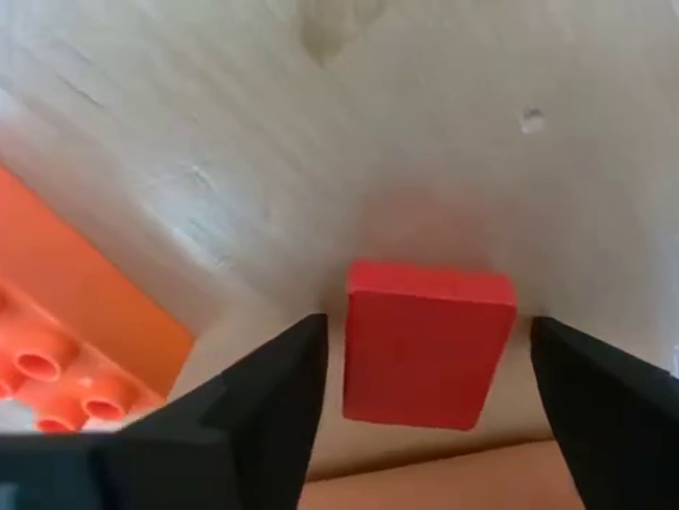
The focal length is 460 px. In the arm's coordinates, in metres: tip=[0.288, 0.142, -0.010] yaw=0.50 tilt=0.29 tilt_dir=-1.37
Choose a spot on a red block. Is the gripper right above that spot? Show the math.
Red block: pixel (432, 316)
Where the gripper would land: (435, 329)
Error right in the picture ≈ -0.002 m
Error up in the picture ≈ 0.018 m
Picture right, in the arm's axes = (cos(yaw), sin(yaw)) = (cos(0.50), sin(0.50)) = (0.878, 0.479)
Picture up, in the arm's axes = (-sin(yaw), cos(yaw)) = (-0.479, 0.878)
Move = error right × picture right + error up × picture up = -0.002 × (0.878, 0.479) + 0.018 × (-0.479, 0.878) = (-0.010, 0.015) m
Goal = tip + move = (0.288, 0.142) + (-0.010, 0.015) = (0.278, 0.157) m
Length of the move = √((-0.010)² + 0.015²) = 0.018 m
Lined up (within 0.02 m)? 0.018 < 0.02, so yes
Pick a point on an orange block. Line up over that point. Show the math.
Orange block: pixel (64, 344)
Where the gripper would land: (435, 329)
Error right in the picture ≈ -0.076 m
Error up in the picture ≈ 0.009 m (measured parallel to the ground, though from here the point appears below the landing spot)
Picture right, in the arm's axes = (cos(yaw), sin(yaw)) = (cos(0.50), sin(0.50)) = (0.878, 0.479)
Picture up, in the arm's axes = (-sin(yaw), cos(yaw)) = (-0.479, 0.878)
Move = error right × picture right + error up × picture up = -0.076 × (0.878, 0.479) + 0.009 × (-0.479, 0.878) = (-0.071, -0.029) m
Goal = tip + move = (0.288, 0.142) + (-0.071, -0.029) = (0.217, 0.113) m
Length of the move = √((-0.071)² + (-0.029)²) = 0.077 m
Lined up already (within 0.02 m)? 0.077 ≥ 0.02, so no
